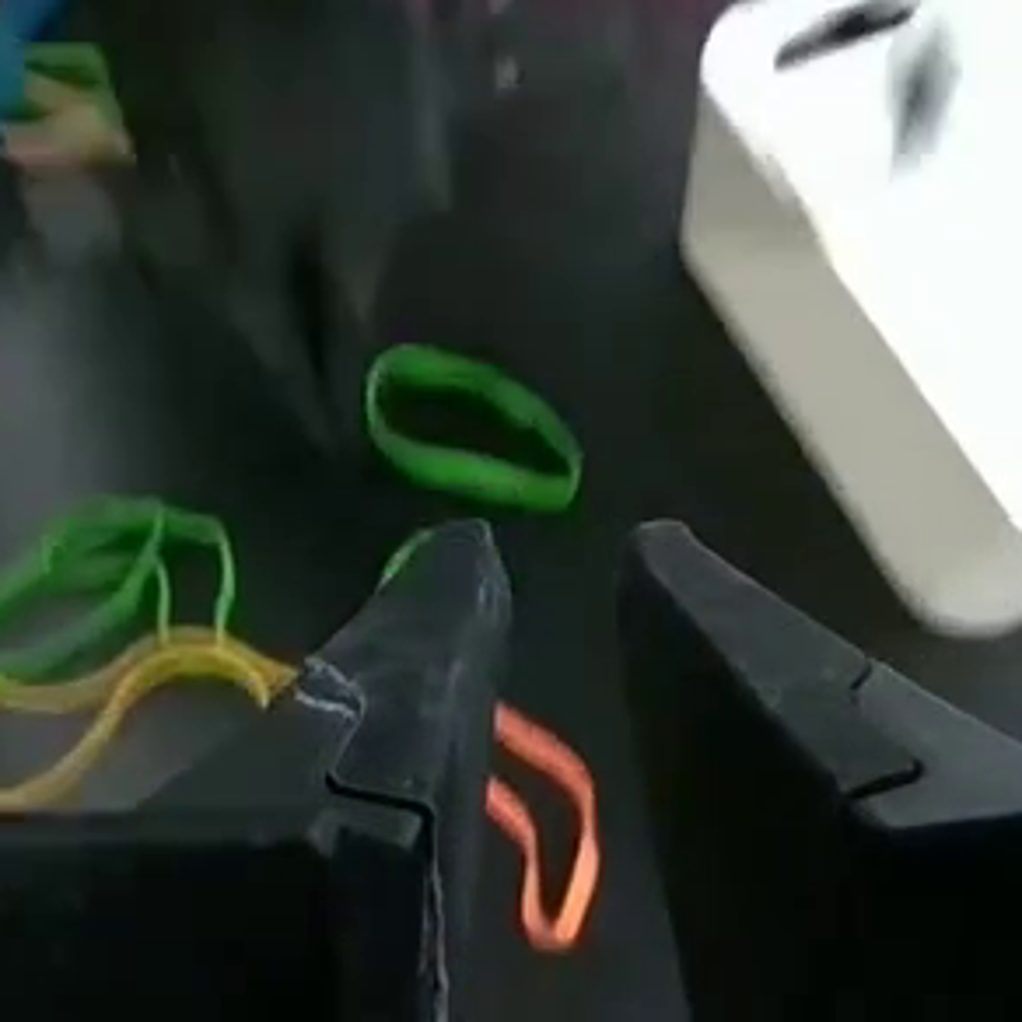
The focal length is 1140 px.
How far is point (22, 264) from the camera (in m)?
0.388
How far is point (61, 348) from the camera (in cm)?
37.2
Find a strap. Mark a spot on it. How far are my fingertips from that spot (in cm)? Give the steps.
Where the fingertips would meet: at (576, 577), depth ≈ 10.9 cm
Strap: at (414, 369), depth ≈ 37.1 cm
Ahead = object depth - fingertip depth = 37.1 - 10.9 = 26.2 cm
Right of the fingertips ≈ -2.7 cm
Down from the fingertips ≈ -2.3 cm
Straight-line distance = sqrt(ahead^2 + right^2 + down^2) = sqrt(26.2^2 + (-2.7)^2 + (-2.3)^2) = 26.4 cm
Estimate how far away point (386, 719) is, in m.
0.067
